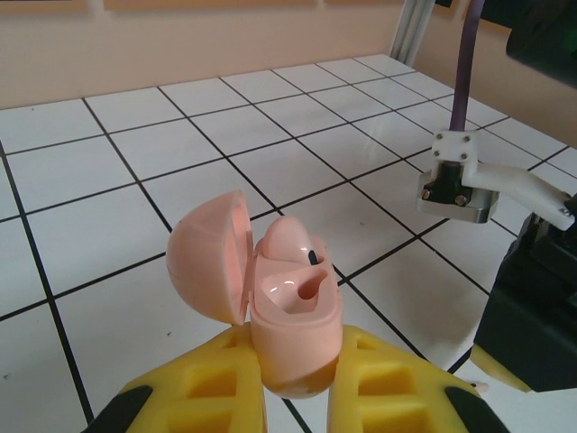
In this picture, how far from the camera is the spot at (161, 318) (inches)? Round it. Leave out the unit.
10
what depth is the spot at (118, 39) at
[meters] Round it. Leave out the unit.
0.45
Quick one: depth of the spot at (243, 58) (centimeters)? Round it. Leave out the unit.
57
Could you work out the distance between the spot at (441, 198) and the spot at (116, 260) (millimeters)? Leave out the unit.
242
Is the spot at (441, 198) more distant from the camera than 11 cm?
yep
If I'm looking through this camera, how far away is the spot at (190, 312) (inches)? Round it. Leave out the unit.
10
